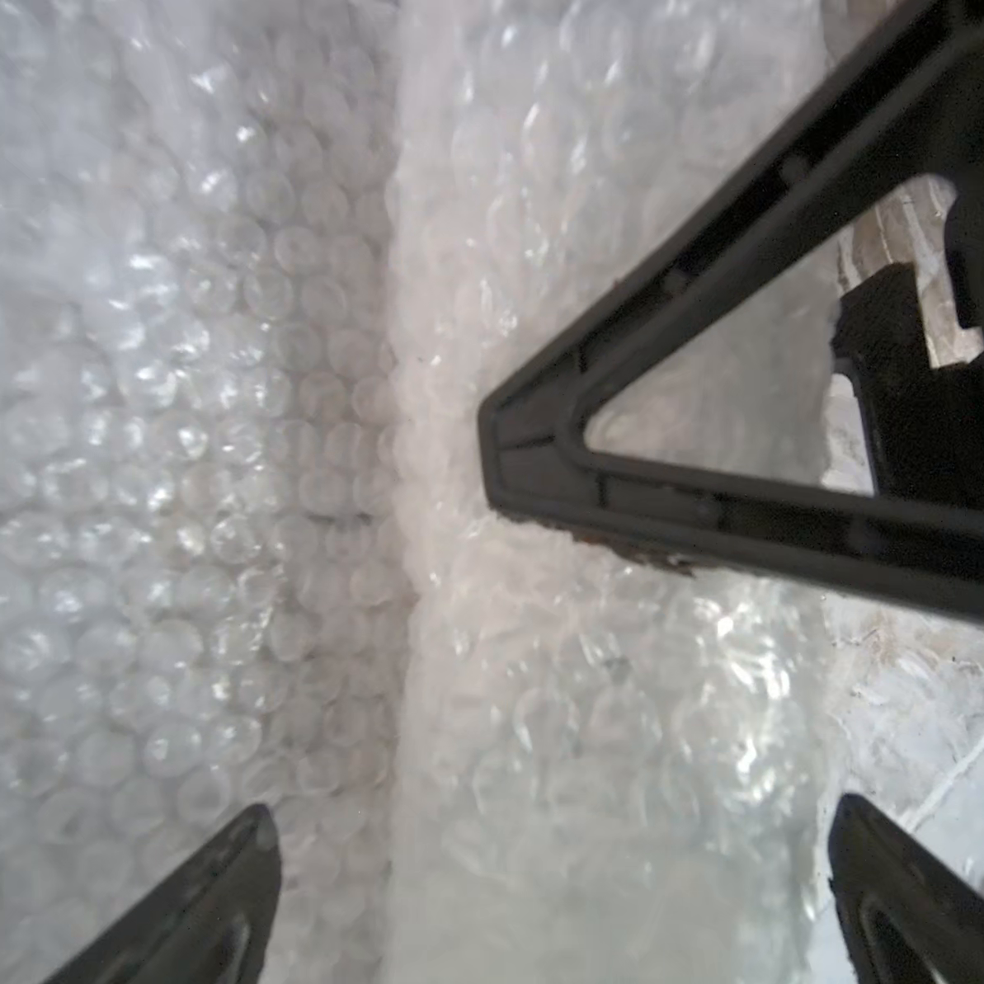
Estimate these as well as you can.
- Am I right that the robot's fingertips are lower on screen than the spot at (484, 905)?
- No.
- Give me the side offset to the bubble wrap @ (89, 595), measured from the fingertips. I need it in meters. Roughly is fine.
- Roughly 0.09 meters left.
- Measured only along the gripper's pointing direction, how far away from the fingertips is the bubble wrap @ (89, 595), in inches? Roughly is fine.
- 1 inch ahead.
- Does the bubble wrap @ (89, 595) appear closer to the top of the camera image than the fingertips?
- Yes.
